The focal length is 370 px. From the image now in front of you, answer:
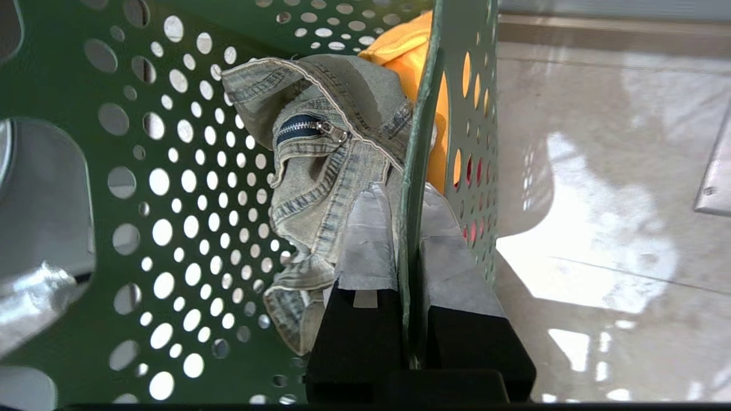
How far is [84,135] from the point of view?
18.3 cm

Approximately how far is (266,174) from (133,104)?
0.378 feet

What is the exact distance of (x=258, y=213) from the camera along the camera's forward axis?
0.30 metres

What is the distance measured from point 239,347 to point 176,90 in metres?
0.19

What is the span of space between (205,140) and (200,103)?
25mm

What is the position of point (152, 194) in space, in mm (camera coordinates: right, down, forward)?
(-131, -8, 218)

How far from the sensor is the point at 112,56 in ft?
0.64

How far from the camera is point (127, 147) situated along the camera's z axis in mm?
203

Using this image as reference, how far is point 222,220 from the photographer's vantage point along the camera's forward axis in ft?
0.87

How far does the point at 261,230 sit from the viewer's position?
0.30 metres

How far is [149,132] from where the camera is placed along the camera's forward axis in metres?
0.21

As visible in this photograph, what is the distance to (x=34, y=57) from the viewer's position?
16.4 cm

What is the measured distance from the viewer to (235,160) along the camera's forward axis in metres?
0.28

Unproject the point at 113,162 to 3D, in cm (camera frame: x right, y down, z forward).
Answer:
(-14.1, -2.5, 19.7)

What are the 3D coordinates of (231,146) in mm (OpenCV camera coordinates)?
(-104, -46, 272)

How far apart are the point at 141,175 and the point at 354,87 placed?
0.15 meters

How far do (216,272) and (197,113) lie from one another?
0.370ft

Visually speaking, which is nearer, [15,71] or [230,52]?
[15,71]

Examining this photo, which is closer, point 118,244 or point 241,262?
point 118,244

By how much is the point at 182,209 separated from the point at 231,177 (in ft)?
0.15
